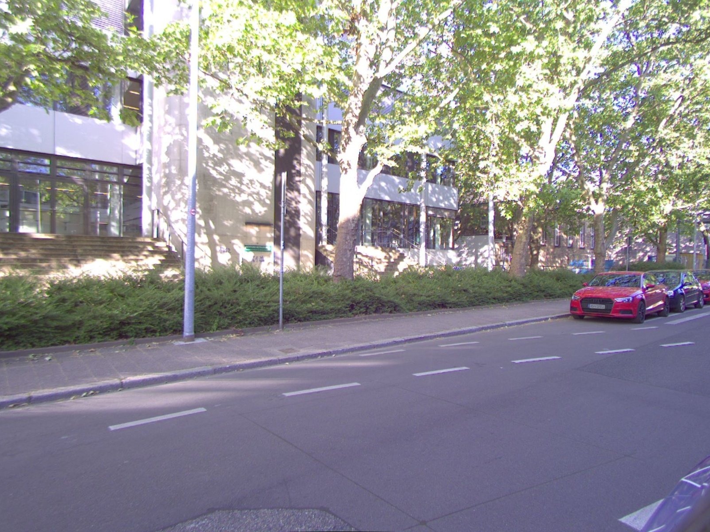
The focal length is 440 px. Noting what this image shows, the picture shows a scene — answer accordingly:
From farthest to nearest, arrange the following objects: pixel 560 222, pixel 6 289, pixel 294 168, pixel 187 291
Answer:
pixel 560 222, pixel 294 168, pixel 187 291, pixel 6 289

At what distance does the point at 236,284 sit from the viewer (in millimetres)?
9792

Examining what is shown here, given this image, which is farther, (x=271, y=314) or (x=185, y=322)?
(x=271, y=314)

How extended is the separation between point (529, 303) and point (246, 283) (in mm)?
10449

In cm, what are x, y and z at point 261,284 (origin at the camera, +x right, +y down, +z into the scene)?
(-216, 41, 1005)

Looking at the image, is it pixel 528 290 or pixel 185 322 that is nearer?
pixel 185 322

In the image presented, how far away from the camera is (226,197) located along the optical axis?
17.0 meters

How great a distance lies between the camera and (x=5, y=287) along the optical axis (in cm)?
723

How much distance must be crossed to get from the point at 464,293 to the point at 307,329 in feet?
21.8

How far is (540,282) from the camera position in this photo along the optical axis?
17.2m

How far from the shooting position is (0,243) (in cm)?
1253

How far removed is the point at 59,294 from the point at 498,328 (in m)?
9.45

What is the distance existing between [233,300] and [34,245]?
8289 mm

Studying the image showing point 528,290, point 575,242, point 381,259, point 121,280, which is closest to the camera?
point 121,280

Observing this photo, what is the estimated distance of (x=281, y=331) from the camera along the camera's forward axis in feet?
29.5

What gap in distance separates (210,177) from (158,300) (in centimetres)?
928

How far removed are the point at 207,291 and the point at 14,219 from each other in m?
12.7

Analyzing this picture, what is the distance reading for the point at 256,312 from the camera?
359 inches

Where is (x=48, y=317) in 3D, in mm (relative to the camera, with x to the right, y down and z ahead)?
(-4961, 800, 6978)

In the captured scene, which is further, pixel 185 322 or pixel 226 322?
pixel 226 322

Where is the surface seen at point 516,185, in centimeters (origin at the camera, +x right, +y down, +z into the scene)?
(546, -262, 1507)

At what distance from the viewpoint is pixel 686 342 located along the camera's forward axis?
29.3 ft

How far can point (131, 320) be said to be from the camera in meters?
7.61
